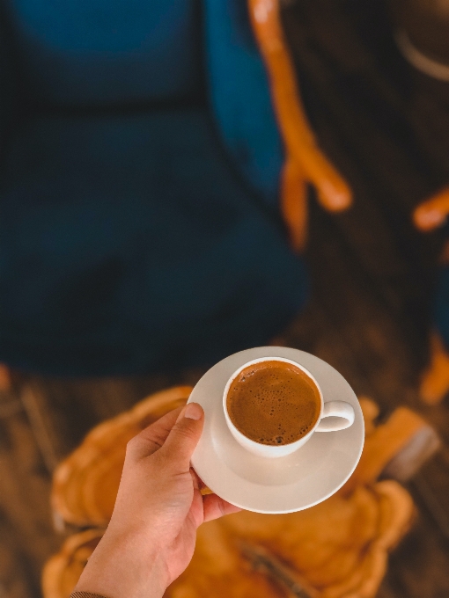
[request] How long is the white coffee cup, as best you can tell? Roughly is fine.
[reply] Estimated 87 mm.
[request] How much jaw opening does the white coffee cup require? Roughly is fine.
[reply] The white coffee cup: about 62 mm.
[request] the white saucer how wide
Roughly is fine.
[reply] 116 mm, roughly.
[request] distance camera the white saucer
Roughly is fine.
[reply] That's 563 mm.
